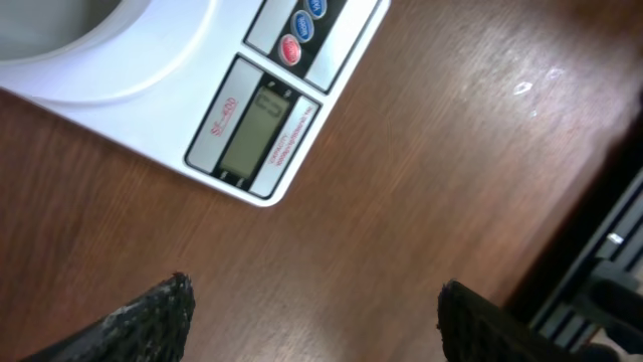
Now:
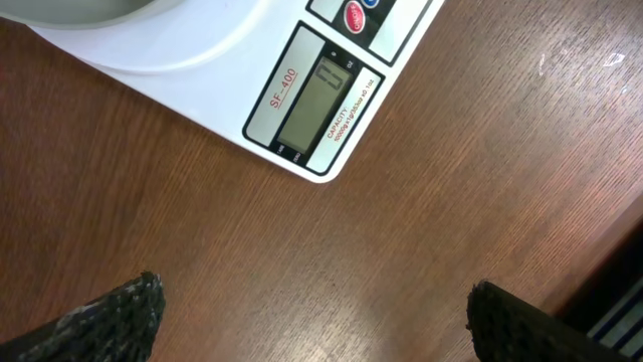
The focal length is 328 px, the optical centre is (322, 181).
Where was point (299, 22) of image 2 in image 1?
[237, 54]
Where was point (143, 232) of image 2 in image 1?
[81, 265]
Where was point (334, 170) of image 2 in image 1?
[277, 194]
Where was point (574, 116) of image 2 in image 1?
[495, 137]
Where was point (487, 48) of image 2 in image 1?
[416, 78]
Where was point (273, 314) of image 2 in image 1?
[224, 341]
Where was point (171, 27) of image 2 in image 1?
[105, 60]
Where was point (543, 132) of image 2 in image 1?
[470, 152]
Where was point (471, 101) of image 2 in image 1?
[405, 125]
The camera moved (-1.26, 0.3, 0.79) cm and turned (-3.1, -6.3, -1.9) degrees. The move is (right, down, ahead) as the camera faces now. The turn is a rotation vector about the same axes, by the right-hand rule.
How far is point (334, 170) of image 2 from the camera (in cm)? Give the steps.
In image 1: (277, 194)
Lens distortion: small
Corrected for the turn = (277, 194) rotated by (3.1, 6.3, 1.9) degrees = (313, 175)
Disparity in x = 313 − 334 = -21 px
Pixels from centre = 313 − 322 = -9 px
Depth = (focal length × move right − pixels from centre × move ahead) / disparity = (328 × (-1.26) − (-9) × 0.79) / (-21) = (-413.28 − (-7.11)) / (-21) = -406.17 / (-21) = 19.3 cm
